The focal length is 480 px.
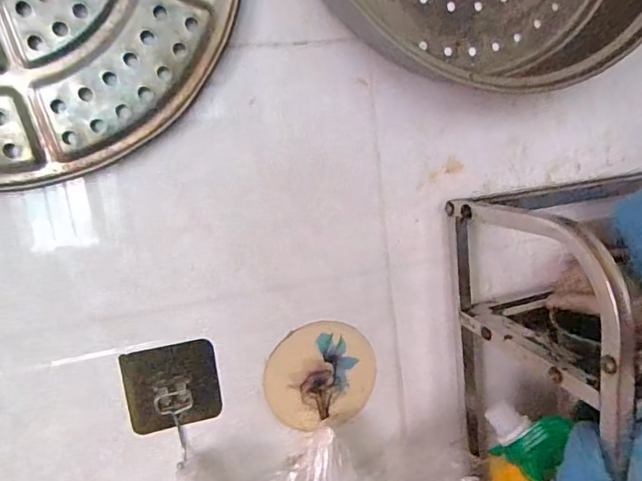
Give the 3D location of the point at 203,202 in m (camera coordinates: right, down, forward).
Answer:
(-0.070, -0.022, 0.293)

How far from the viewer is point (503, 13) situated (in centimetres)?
32.5

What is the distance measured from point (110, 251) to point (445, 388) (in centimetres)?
25.0

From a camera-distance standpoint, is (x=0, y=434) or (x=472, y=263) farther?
(x=472, y=263)

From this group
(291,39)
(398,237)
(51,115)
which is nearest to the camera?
(51,115)

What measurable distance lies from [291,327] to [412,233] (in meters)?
0.104

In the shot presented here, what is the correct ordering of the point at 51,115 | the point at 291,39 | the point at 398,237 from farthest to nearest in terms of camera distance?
the point at 398,237 → the point at 291,39 → the point at 51,115

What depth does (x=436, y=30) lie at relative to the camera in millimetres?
316

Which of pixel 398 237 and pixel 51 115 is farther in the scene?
pixel 398 237

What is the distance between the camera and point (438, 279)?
1.122 ft

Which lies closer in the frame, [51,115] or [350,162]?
[51,115]

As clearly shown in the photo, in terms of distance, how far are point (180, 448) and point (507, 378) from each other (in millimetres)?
239

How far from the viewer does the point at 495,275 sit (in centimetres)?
35.7

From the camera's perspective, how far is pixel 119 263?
0.954 feet

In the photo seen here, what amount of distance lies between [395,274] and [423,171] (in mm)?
74

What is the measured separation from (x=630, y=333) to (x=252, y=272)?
0.209m

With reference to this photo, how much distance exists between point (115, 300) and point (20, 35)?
0.488ft

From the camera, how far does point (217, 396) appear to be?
31.9cm

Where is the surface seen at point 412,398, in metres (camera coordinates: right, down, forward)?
(0.069, 0.118, 0.358)

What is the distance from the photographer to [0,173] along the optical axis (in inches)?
10.25

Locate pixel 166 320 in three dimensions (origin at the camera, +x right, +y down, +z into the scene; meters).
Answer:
(-0.094, 0.049, 0.302)

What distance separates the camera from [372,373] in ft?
1.121

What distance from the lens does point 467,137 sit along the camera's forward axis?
1.100 feet
